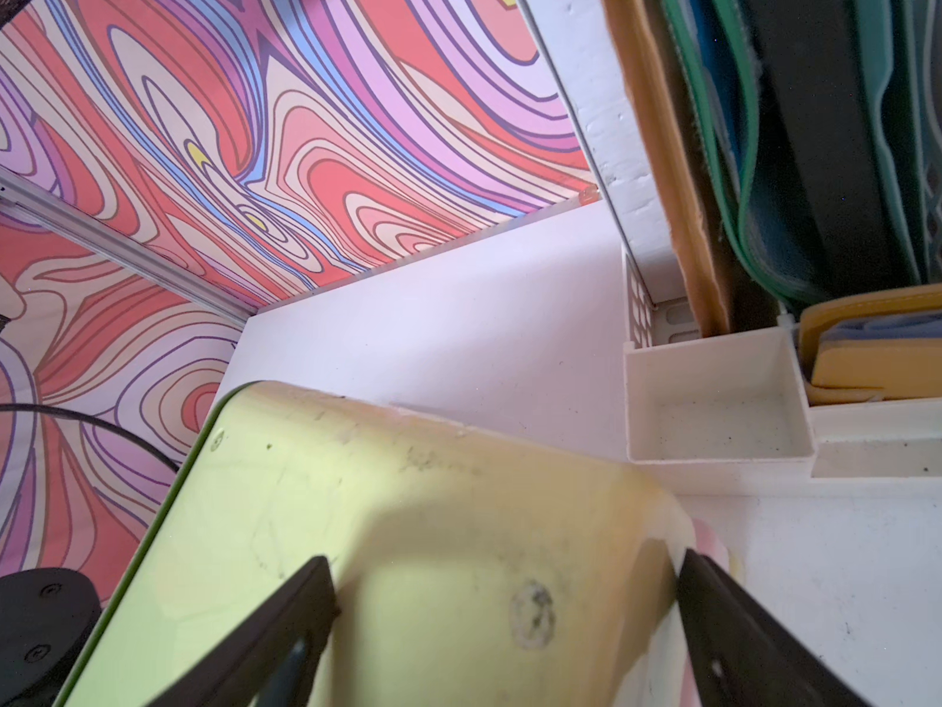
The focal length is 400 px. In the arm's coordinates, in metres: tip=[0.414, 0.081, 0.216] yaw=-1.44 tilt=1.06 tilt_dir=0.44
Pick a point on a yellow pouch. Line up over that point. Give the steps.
Yellow pouch: at (856, 372)
Where the gripper would land: (516, 579)
Error right in the picture: about 0.111 m
Error up in the picture: about 0.081 m
Picture right, in the arm's axes = (cos(yaw), sin(yaw)) = (cos(-1.44), sin(-1.44)) = (0.130, -0.991)
Picture up, in the arm's axes = (-sin(yaw), cos(yaw)) = (0.991, 0.130)
Move = error right * picture right + error up * picture up = 0.111 * (0.130, -0.991) + 0.081 * (0.991, 0.130) = (0.095, -0.099) m
New position = tip + move = (0.414, 0.081) + (0.095, -0.099) = (0.509, -0.018) m
Length of the move = sqrt(0.095^2 + (-0.099)^2) = 0.137 m
Lined up already (within 0.02 m)? 0.137 >= 0.02, so no
